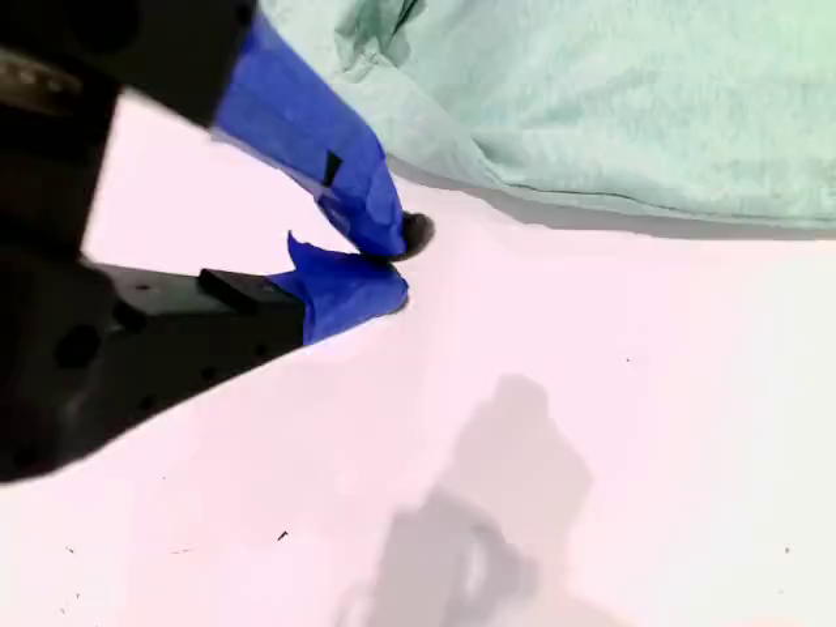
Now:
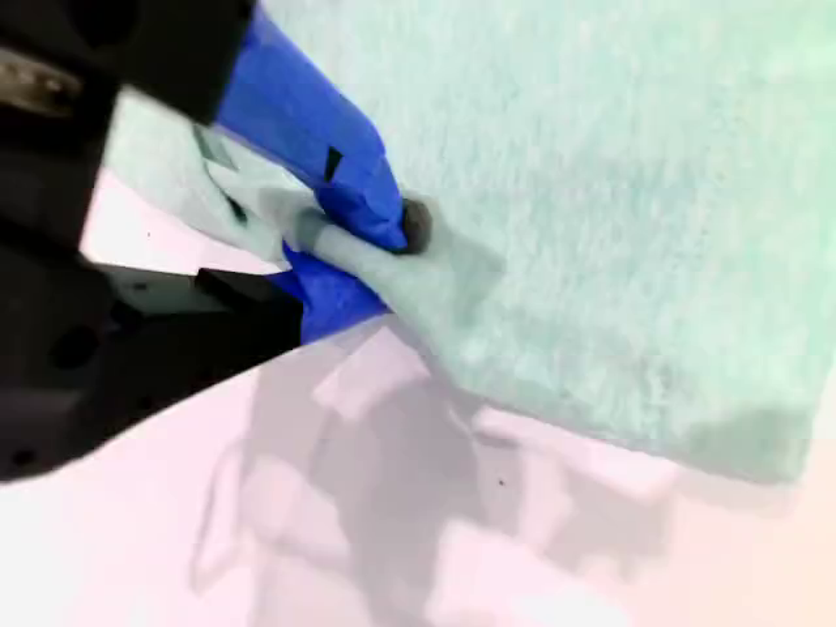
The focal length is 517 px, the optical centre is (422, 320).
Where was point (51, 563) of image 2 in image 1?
[196, 502]
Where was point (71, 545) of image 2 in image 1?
[217, 487]
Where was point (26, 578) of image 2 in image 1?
[169, 516]
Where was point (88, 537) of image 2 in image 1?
[235, 479]
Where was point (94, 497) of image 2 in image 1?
[241, 449]
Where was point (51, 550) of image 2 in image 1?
[195, 493]
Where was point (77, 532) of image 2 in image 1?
[223, 476]
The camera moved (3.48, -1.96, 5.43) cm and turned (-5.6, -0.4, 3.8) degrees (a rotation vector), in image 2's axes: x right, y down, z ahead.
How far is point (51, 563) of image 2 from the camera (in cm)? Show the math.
Match in image 1: (196, 502)
Lens distortion: small
With the camera's turn undone = (196, 502) rotated by (5.6, 0.4, -3.8) degrees = (217, 460)
Shift in x = 217 - 51 = 166 px
Pixels from centre = 217 - 422 = -205 px
Depth = (focal length * move right - pixels from centre * move ahead) / shift = (517 * 3.48 - (-205) * 5.43) / 166 = (1799.16 - (-1113.15)) / 166 = 2912.31 / 166 = 17.5 cm
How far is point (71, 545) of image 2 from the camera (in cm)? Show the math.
Match in image 1: (217, 487)
Lens distortion: small
With the camera's turn undone = (217, 487) rotated by (5.6, 0.4, -3.8) degrees = (236, 445)
Shift in x = 236 - 71 = 165 px
Pixels from centre = 236 - 422 = -186 px
Depth = (focal length * move right - pixels from centre * move ahead) / shift = (517 * 3.48 - (-186) * 5.43) / 165 = (1799.16 - (-1009.98)) / 165 = 2809.14 / 165 = 17.0 cm
